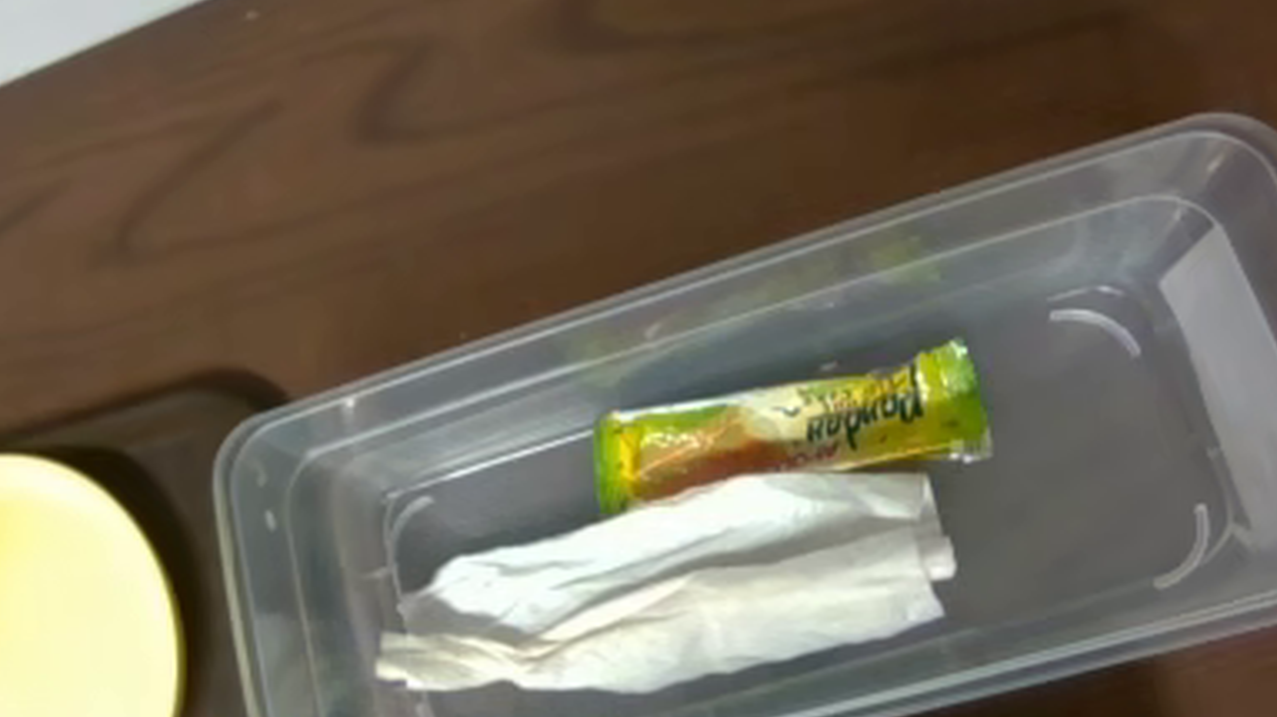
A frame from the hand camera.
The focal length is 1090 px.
Suppose the arm on whichever side of the frame is closer handles the yellow-green wrapper. Is that the right-side arm?
A. yes
B. no
=> A
Nudging the yellow-green wrapper so it sits nearer the image's vertical centre line means moving it which way, right or left?
A. left
B. right
=> A
